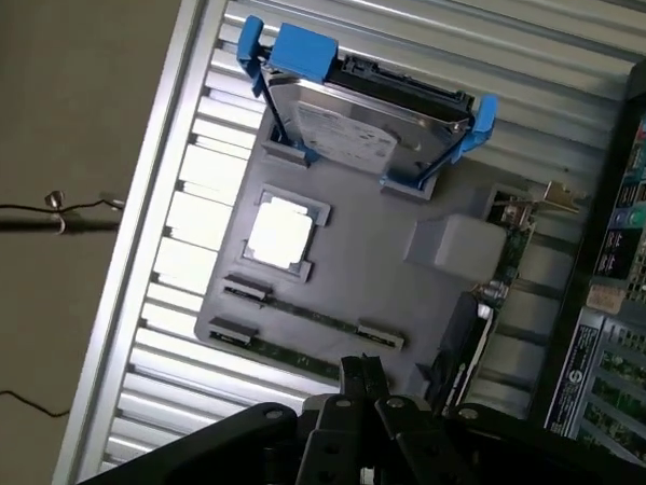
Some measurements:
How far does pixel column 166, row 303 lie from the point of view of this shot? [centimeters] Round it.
Roughly 35 cm.
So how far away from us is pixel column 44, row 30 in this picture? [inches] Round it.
Roughly 48 in.
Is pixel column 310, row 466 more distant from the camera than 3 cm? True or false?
True.
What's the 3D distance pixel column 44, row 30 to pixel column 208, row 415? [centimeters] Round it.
Roughly 133 cm.
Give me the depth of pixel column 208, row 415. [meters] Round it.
Roughly 0.35 m.
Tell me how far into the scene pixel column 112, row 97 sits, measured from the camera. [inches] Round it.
Roughly 47 in.
